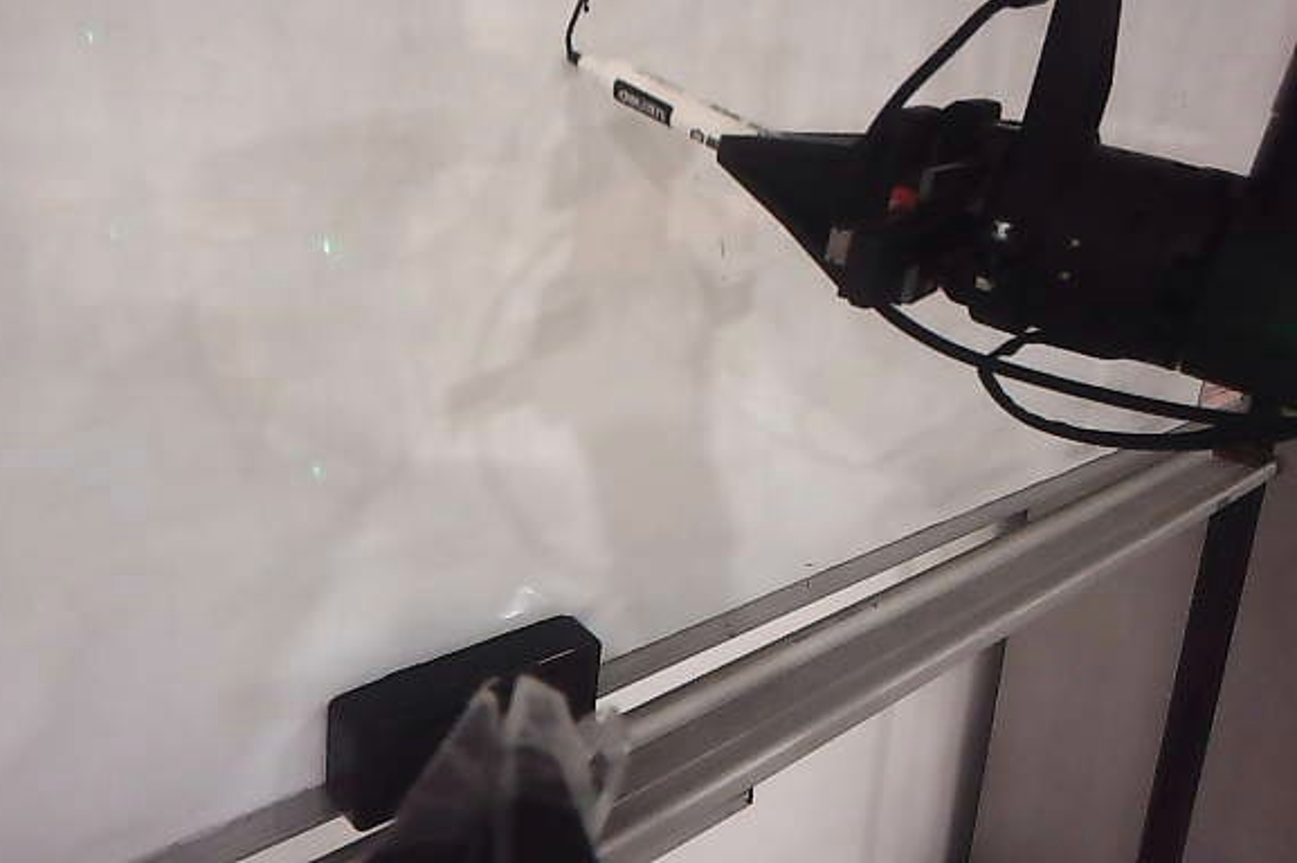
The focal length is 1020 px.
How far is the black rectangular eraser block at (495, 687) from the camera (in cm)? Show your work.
Actual size ~ 12.8 cm
Endpoints: (327, 776), (593, 636)
Apparent size = sqrt((593 - 327)**2 + (776 - 636)**2) = 301 px
Distance = focal length * actual size / apparent size = 1020 * 12.8 / 301 = 43.4 cm
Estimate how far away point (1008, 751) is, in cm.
142.3
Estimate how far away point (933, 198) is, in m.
0.286
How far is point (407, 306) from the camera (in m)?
0.390
